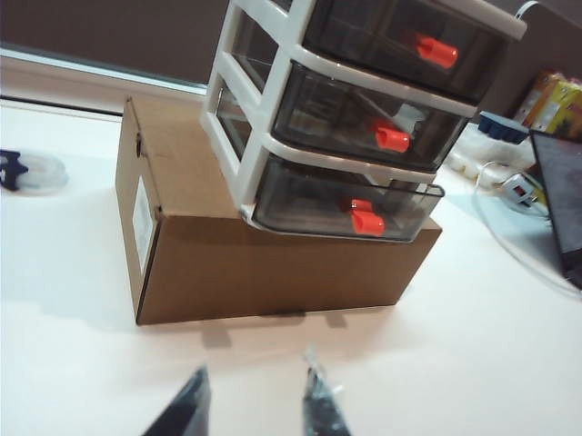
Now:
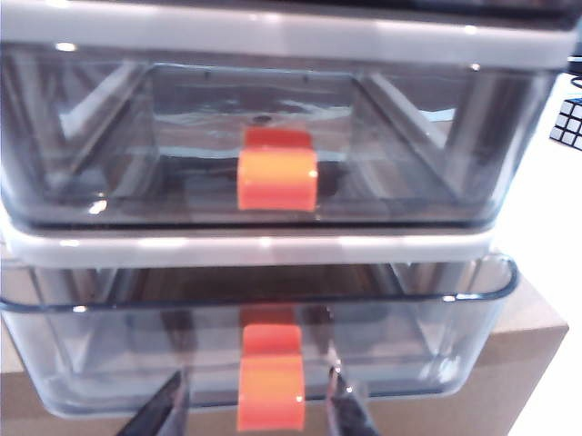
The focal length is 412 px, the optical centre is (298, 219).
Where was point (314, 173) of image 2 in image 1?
[399, 139]
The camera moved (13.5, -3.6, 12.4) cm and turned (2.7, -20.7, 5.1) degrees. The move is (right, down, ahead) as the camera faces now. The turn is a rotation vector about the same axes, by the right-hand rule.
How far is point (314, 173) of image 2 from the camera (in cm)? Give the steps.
Match in image 1: (399, 139)
Lens distortion: small
With the camera's turn undone = (399, 139) rotated by (-2.7, 20.7, -5.1) degrees = (570, 130)
Parallax in x = 570 - 314 = 256 px
Pixels from centre = 570 - 298 = 272 px
Depth = (focal length × move right - pixels from centre × move ahead) / parallax = (412 × 13.5 - 272 × 12.4) / 256 = (5562 - 3372.8) / 256 = 2189.2 / 256 = 8.6 cm
